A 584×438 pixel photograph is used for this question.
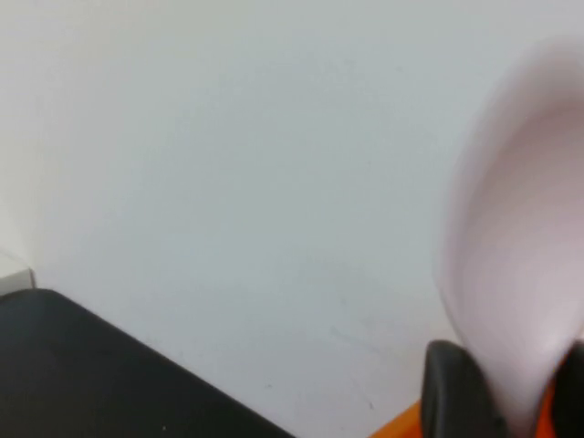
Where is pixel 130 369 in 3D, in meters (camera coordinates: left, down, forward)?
(0.104, 0.097, 0.373)

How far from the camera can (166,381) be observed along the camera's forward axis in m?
0.359

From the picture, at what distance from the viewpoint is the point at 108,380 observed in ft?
1.188

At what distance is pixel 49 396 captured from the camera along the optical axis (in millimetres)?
350

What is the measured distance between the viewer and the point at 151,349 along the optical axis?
39.5 cm

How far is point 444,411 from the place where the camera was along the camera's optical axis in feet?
0.283

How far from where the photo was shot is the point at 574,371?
0.110 m

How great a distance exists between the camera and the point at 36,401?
1.136 feet

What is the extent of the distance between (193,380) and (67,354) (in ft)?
0.328

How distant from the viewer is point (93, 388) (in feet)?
1.169

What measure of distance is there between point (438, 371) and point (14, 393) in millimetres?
333

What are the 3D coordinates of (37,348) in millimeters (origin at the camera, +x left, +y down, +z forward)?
(179, 89, 402)

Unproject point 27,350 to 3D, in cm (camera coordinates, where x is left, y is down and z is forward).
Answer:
(18.5, 9.1, 40.0)

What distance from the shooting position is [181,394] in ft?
1.137
